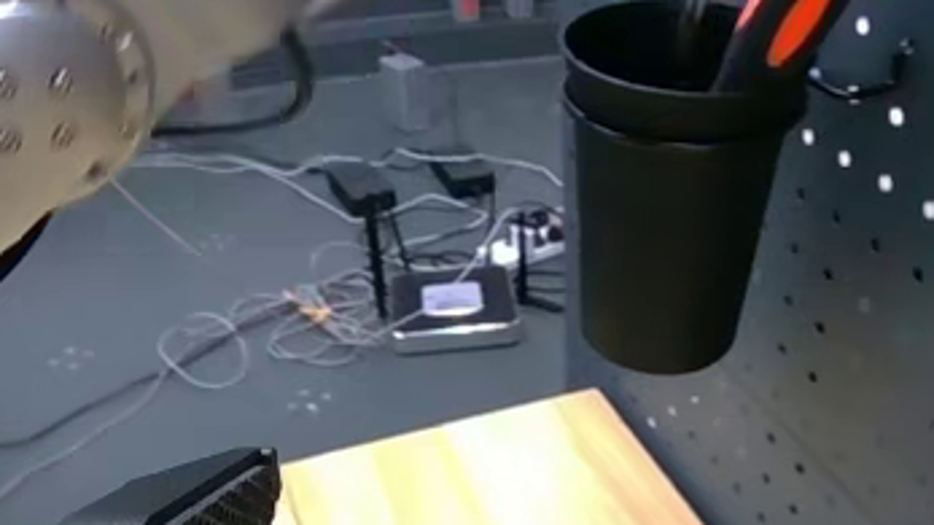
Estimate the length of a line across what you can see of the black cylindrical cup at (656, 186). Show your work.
Actual size: about 6.2 cm
Opposite edges: (578, 190), (771, 182)
Apparent size = sqrt((771 - 578)^2 + (190 - 182)^2) = 193 px
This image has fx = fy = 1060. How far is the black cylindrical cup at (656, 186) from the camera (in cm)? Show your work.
Depth = focal length * actual size / apparent size = 1060 * 6.2 / 193 = 34.1 cm
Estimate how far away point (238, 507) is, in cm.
9.3
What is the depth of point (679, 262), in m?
0.344
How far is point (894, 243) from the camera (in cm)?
35.5
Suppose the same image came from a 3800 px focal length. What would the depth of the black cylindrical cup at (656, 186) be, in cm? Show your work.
Depth = focal length * actual size / apparent size = 3800 * 6.2 / 193 = 122.1 cm
